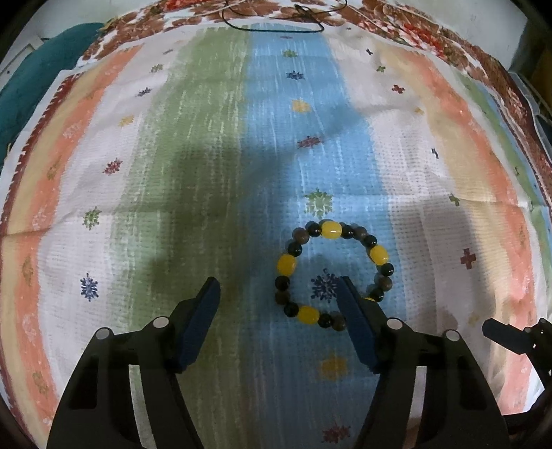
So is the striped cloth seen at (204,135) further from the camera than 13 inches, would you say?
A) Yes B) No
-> B
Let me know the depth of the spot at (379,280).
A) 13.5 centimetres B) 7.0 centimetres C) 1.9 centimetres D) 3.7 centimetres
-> A
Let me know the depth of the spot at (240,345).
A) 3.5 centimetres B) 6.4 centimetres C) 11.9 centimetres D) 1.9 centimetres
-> C
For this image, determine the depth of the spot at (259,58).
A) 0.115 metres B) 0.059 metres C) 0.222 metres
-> C
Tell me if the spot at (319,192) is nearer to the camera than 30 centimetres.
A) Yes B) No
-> A
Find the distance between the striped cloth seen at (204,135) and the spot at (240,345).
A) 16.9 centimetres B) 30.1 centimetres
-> A
